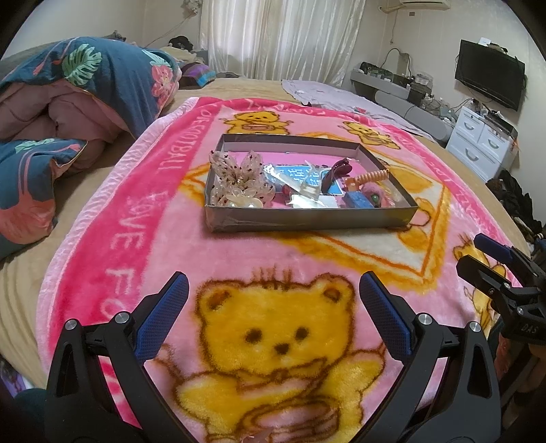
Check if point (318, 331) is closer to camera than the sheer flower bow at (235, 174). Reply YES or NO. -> YES.
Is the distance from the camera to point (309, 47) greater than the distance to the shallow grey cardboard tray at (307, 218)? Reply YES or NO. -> YES.
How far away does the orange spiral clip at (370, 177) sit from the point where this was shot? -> Roughly 31.3 centimeters.
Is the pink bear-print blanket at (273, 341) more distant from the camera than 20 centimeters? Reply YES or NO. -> NO.
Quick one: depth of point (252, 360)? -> Roughly 13.8 centimeters.
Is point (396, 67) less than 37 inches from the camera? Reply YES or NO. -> NO.
